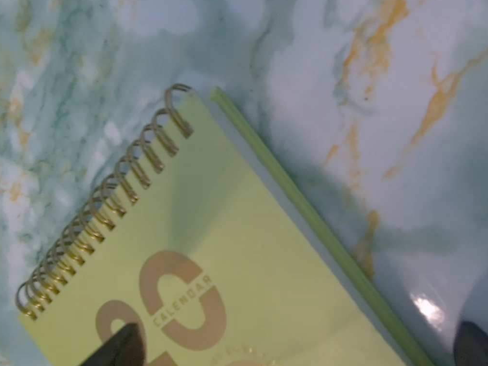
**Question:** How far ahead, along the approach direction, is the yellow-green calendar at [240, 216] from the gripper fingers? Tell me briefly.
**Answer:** The gripper's remaining advance to be level with the yellow-green calendar at [240, 216] is 0.014m.

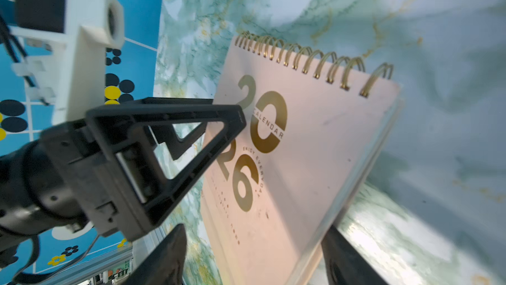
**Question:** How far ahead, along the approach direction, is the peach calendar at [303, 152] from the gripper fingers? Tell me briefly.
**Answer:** The gripper's remaining advance to be level with the peach calendar at [303, 152] is 0.026m.

